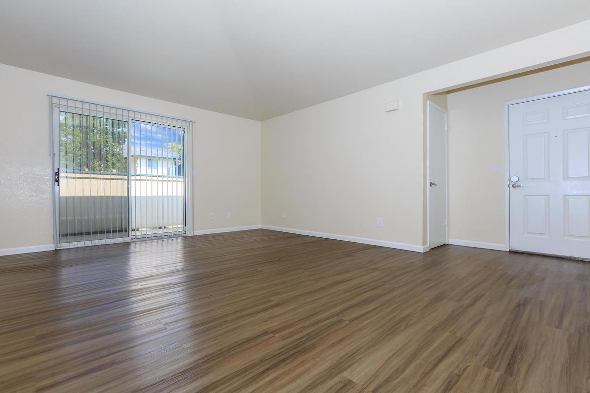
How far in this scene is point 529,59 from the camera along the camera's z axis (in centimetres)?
302

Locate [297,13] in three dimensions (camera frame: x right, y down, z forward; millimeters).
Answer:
(28, -1904, 2871)

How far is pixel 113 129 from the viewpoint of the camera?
4.63 m

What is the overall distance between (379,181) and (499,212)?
1772 mm

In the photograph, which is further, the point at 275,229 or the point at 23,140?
the point at 275,229

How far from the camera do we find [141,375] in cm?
124

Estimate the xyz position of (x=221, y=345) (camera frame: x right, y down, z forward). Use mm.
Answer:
(-395, 805, 1495)

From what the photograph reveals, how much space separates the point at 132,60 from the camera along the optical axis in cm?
370

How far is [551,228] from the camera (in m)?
3.67

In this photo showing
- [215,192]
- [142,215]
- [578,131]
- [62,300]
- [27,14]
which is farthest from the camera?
[215,192]

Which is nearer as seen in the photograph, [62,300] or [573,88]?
[62,300]

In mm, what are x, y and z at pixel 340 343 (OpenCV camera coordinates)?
(253, 811, 1521)

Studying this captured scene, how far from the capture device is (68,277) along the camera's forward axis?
272 cm

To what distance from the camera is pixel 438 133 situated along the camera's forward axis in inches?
170

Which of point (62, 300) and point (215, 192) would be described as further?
point (215, 192)

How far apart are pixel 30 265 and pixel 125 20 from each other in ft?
9.76

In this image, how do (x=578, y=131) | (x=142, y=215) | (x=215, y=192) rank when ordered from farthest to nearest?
(x=215, y=192)
(x=142, y=215)
(x=578, y=131)

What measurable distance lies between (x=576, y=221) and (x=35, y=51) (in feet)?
23.3

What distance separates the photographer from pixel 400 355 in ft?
4.62

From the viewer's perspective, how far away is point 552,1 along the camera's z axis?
8.03 feet

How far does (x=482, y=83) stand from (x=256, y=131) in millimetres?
4516

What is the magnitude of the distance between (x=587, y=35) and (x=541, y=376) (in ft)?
10.8

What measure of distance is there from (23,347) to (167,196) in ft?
13.0
